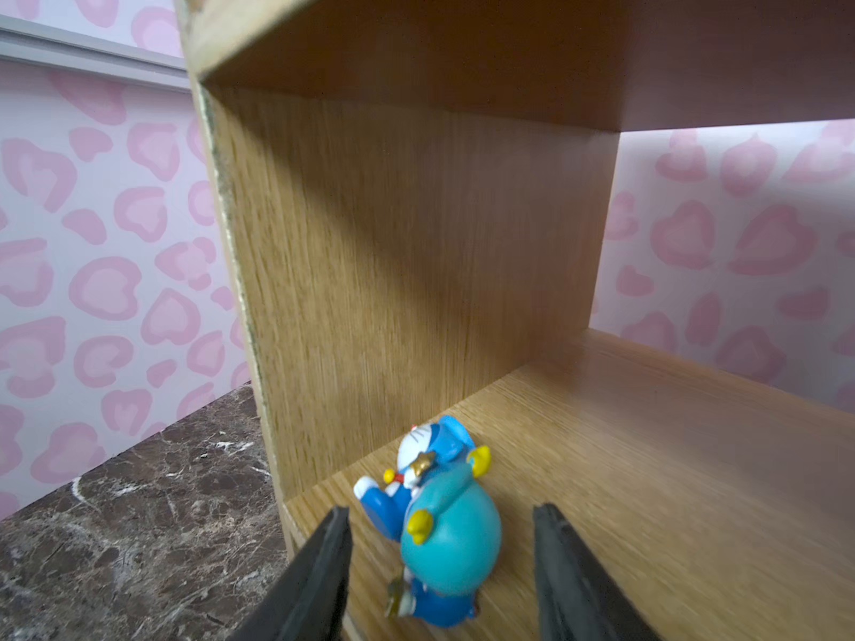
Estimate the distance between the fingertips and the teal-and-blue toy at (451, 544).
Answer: 0.7 centimetres.
